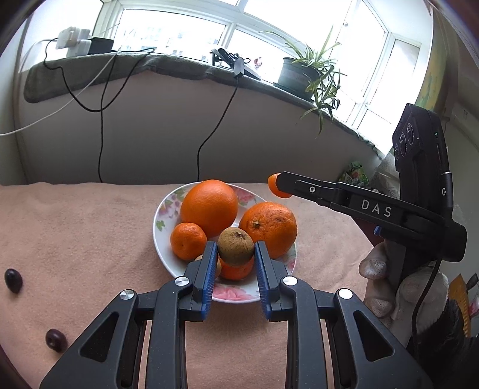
Is `depth(the brown kiwi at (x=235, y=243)) - depth(the potted plant)` negative or positive?
a. negative b. positive
Answer: a
Suppose a gust pushed the potted plant rightward in the camera's view. Would that bring it nearer to the brown kiwi side to side?
a. no b. yes
Answer: a
Always grabbing the leftmost remaining item in view, which of the brown kiwi or the potted plant gets picked second?
a. the potted plant b. the brown kiwi
Answer: a
